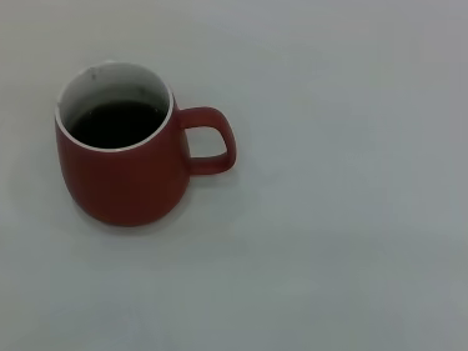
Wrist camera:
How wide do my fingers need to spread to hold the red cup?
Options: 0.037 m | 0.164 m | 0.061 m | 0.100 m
0.100 m
